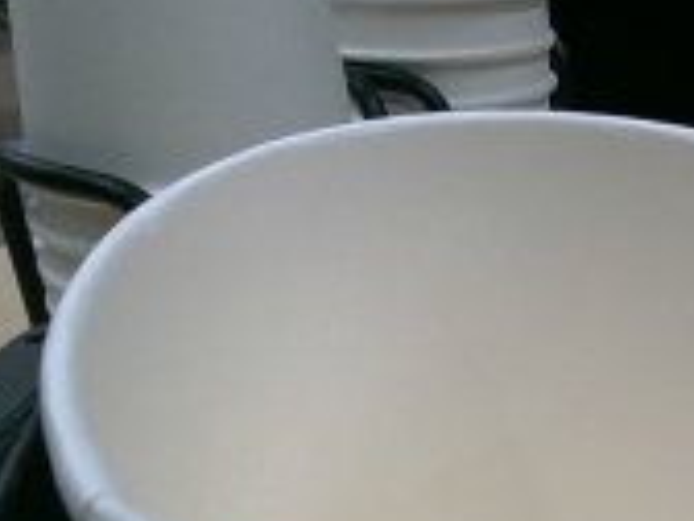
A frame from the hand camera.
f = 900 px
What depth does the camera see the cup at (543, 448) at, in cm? 11.2cm
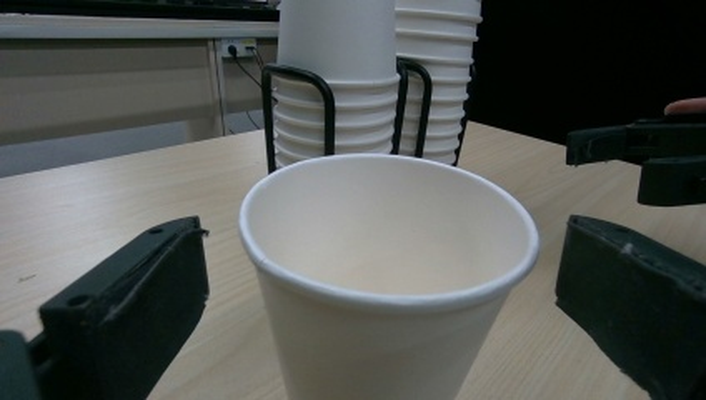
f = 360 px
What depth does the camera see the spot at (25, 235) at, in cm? 26.8cm
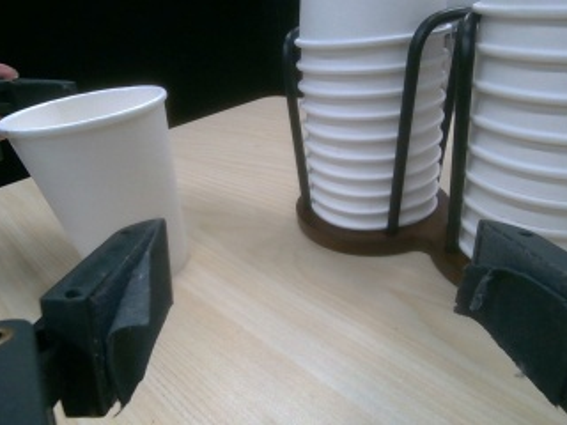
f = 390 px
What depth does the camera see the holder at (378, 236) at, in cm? 23.5cm
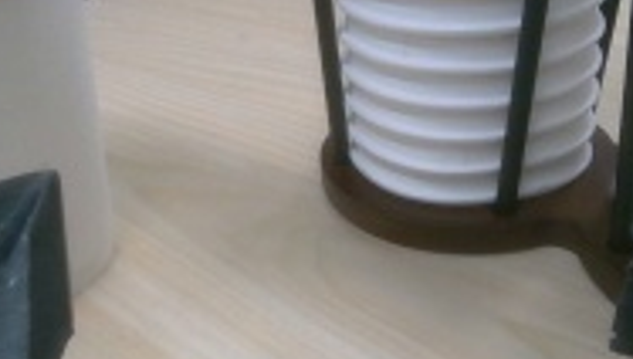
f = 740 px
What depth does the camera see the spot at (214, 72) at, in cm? 39.6cm
